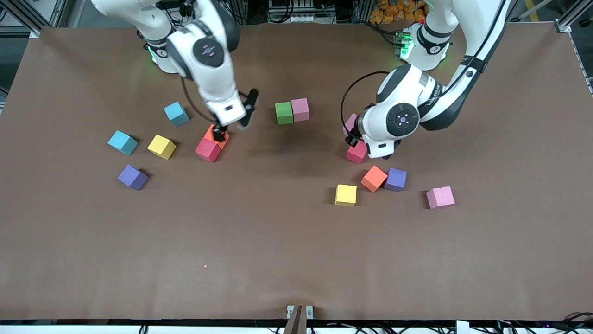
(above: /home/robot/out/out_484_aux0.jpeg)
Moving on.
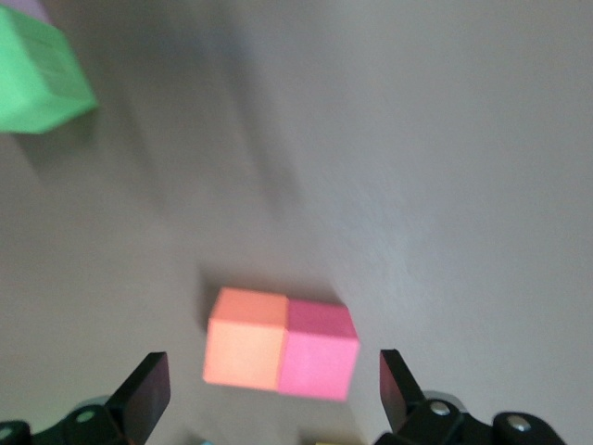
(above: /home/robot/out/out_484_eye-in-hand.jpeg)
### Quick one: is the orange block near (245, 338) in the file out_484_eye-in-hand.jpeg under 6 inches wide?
yes

